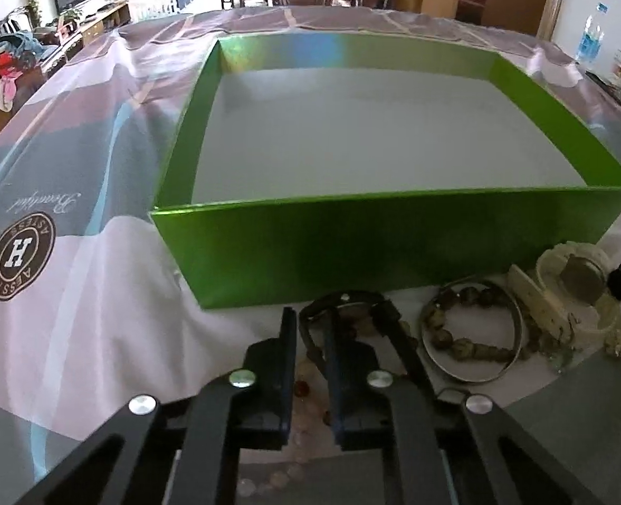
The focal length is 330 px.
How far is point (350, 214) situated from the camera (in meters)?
0.112

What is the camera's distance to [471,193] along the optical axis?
11.1cm

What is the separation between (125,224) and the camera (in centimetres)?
17.8

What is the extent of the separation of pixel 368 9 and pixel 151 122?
1.919 ft

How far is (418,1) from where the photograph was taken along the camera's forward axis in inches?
63.76

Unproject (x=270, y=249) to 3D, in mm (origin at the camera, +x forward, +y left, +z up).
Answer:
(123, 15, 1)

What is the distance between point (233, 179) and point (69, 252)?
0.129 metres

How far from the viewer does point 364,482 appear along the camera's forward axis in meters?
0.115

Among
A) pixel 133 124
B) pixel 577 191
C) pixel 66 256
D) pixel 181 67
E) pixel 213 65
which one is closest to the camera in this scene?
pixel 577 191

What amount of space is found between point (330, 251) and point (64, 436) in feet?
0.549

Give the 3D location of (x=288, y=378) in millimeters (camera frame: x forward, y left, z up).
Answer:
(82, 6, -34)

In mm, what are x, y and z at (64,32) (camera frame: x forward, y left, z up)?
(1894, 2401, 2081)

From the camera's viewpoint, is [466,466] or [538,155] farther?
[538,155]

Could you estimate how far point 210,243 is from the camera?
11.6 cm

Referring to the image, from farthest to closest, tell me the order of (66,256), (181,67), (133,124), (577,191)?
(181,67)
(133,124)
(66,256)
(577,191)

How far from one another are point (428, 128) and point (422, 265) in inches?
6.69

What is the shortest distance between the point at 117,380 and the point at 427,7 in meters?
2.436

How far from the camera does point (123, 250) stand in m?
0.169

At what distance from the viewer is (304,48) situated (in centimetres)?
23.6

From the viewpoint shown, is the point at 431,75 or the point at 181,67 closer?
the point at 431,75

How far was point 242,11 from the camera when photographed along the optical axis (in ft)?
1.722

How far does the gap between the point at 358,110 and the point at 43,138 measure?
1.171 feet

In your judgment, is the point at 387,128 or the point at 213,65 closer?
the point at 213,65
